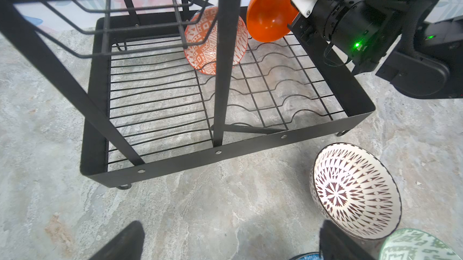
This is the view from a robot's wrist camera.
(1) which way from the dish rack at 251,145 is the gripper in the image, left or right?
Solution: left
(2) With the camera as the reference point, is the dish rack at 251,145 closer or farther than the orange bowl at 268,15?
Solution: closer
(3) With the gripper held fixed, is a leftward move what the orange bowl at 268,15 needs to line up with it? Reply YES or NO.
Solution: YES
